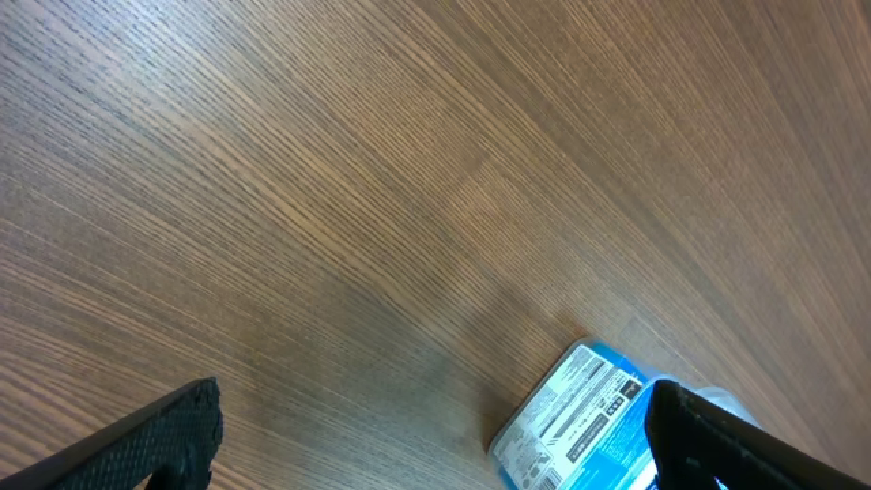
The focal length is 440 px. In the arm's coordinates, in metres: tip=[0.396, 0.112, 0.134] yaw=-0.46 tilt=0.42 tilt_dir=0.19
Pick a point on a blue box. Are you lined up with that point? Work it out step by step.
Blue box: at (583, 417)
Spot straight below the gripper: (341, 254)
Error right in the picture ≈ 0.136 m
Error up in the picture ≈ -0.103 m
Picture right, in the arm's axes = (cos(yaw), sin(yaw)) = (cos(-0.46), sin(-0.46)) = (0.896, -0.444)
Picture up, in the arm's axes = (-sin(yaw), cos(yaw)) = (0.444, 0.896)
Move = error right × picture right + error up × picture up = 0.136 × (0.896, -0.444) + (-0.103) × (0.444, 0.896) = (0.076, -0.153) m
Target = tip + move = (0.396, 0.112) + (0.076, -0.153) = (0.472, -0.041) m
Distance to move = √(0.076² + (-0.153)²) = 0.171 m
Lined up (within 0.02 m)? 0.171 ≥ 0.02, so no
